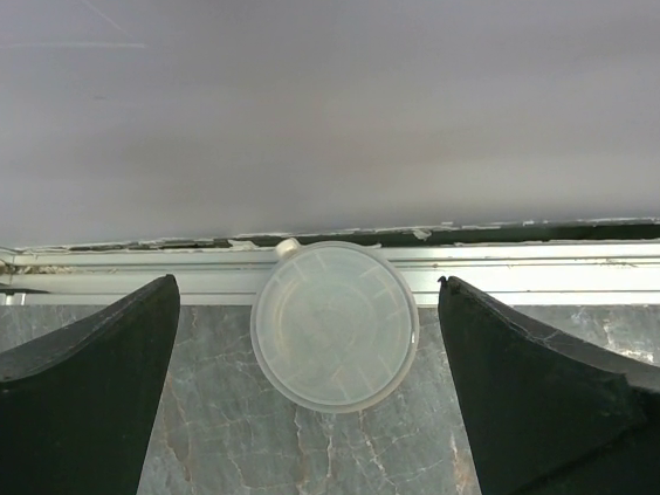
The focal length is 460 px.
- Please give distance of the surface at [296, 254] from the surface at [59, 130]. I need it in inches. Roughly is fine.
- The distance is about 4 inches.
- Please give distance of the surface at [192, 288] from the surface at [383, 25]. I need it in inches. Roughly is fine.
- The distance is about 12 inches.
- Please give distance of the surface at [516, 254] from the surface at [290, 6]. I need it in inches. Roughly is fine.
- The distance is about 12 inches.
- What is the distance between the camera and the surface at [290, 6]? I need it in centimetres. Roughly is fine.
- It's 12 centimetres away.
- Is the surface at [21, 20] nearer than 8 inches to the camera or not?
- Yes
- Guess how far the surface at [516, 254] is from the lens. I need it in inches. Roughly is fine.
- Approximately 14 inches.
